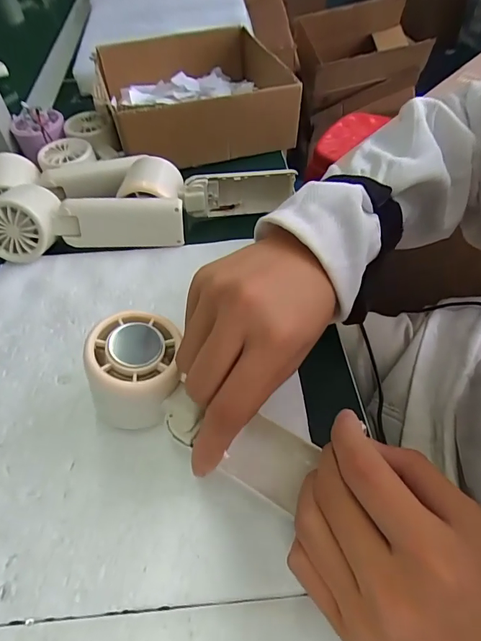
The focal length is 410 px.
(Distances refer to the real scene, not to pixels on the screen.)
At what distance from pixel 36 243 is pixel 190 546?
0.268m

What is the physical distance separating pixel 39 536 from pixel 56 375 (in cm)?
10.4

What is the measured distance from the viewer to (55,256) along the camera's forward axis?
36.9 centimetres

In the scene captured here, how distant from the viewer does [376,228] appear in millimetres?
255

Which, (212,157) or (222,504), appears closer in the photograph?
(222,504)

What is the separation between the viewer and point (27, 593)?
212 millimetres

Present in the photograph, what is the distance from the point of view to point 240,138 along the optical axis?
45.6 cm

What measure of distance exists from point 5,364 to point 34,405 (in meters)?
0.049

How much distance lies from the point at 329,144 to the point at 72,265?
85.3cm

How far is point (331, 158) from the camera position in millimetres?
1053

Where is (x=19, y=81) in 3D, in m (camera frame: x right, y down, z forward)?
(-0.563, -0.606, 1.051)

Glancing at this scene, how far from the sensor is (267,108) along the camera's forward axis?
17.02 inches

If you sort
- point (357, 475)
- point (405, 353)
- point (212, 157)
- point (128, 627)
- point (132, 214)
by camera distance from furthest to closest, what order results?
point (212, 157), point (405, 353), point (132, 214), point (128, 627), point (357, 475)

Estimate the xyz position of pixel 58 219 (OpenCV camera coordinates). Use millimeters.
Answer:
(-156, -87, 354)

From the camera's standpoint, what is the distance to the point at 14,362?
303 mm

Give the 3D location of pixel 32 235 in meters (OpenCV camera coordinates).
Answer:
(-0.174, -0.071, 0.346)

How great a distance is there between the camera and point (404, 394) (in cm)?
39.6

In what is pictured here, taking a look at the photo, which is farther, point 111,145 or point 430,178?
point 111,145

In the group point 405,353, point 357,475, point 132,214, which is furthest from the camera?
point 405,353

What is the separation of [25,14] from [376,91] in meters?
1.057

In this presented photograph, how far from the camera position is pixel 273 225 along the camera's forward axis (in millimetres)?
243

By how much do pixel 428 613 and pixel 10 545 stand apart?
20.9cm

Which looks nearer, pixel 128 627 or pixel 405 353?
pixel 128 627
